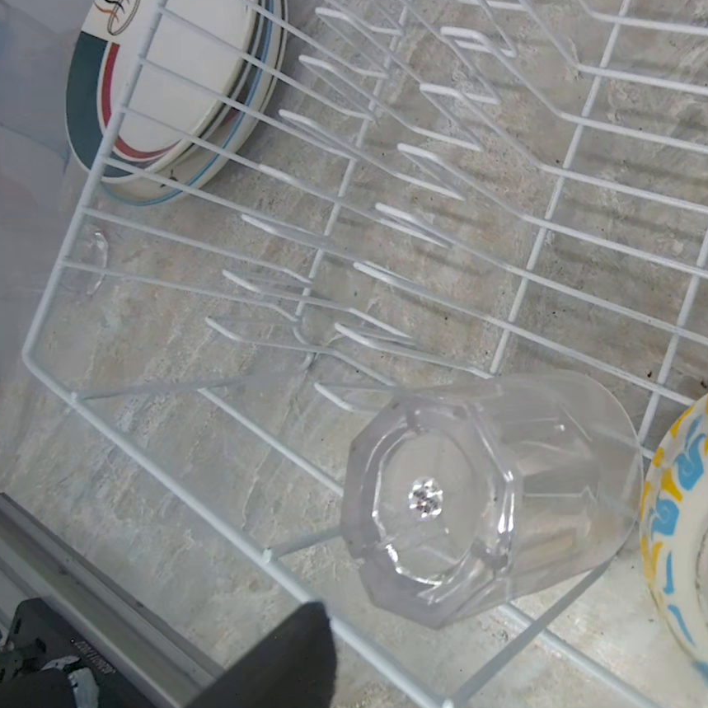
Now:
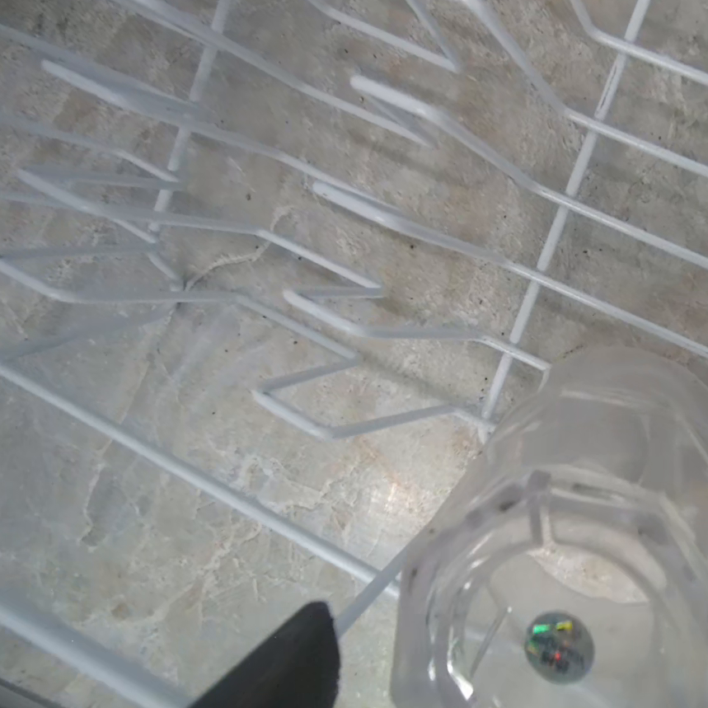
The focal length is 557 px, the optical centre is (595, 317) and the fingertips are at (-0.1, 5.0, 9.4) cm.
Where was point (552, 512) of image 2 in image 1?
[420, 411]
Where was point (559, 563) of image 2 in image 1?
[428, 445]
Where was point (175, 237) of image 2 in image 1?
[310, 319]
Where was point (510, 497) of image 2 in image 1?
[397, 400]
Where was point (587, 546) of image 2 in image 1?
[439, 432]
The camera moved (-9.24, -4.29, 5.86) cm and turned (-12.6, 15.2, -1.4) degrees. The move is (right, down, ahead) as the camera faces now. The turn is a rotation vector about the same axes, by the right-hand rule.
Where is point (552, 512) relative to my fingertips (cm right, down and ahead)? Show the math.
Match in image 1: (420, 411)
Lens distortion: small
Corrected for the turn = (420, 411) rotated by (12.6, -15.2, 1.4) degrees = (240, 284)
Disparity in x = 240 - 552 = -312 px
Pixels from centre = 240 - 595 = -355 px
Depth = (focal length * move right - pixels from centre * move ahead) / disparity = (557 * (-9.24) - (-355) * 5.86) / (-312) = (-5146.68 - (-2080.3)) / (-312) = -3066.38 / (-312) = 9.8 cm
Right of the camera ~ -0.8 cm
Down from the camera ~ 3.2 cm
Offset = (right, down, depth) - fingertips = (-0.8, 3.2, 9.8) - (-0.1, 5.0, 9.4) = (-0.7, -1.8, 0.4) cm
Between the fingers? maybe
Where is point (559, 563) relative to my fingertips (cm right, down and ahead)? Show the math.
Match in image 1: (428, 445)
Lens distortion: small
Corrected for the turn = (428, 445) rotated by (12.6, -15.2, 1.4) degrees = (253, 321)
Disparity in x = 253 - 559 = -306 px
Pixels from centre = 253 - 595 = -342 px
Depth = (focal length * move right - pixels from centre * move ahead) / disparity = (557 * (-9.24) - (-342) * 5.86) / (-306) = (-5146.68 - (-2004.12)) / (-306) = -3142.56 / (-306) = 10.3 cm
Right of the camera ~ -0.7 cm
Down from the camera ~ 4.3 cm
Offset = (right, down, depth) - fingertips = (-0.7, 4.3, 10.3) - (-0.1, 5.0, 9.4) = (-0.6, -0.7, 0.9) cm
Between the fingers? maybe
